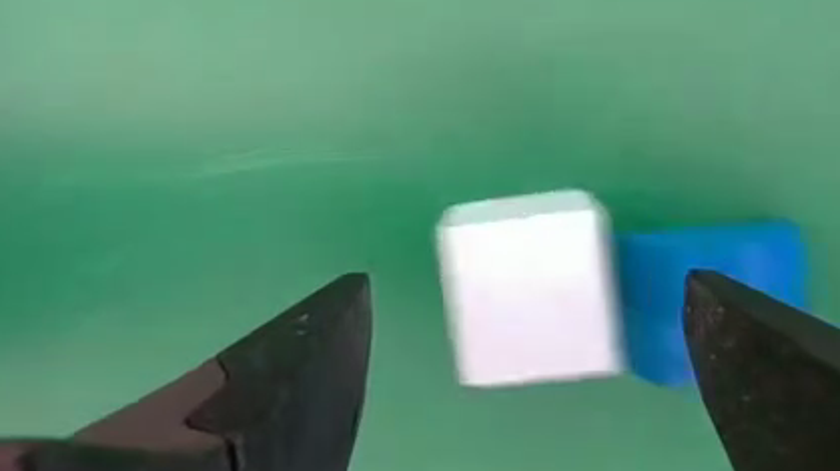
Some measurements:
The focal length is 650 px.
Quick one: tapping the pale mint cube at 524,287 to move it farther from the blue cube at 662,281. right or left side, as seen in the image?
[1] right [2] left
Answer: 1
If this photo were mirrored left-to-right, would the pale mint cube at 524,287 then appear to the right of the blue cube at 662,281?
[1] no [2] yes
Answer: 2
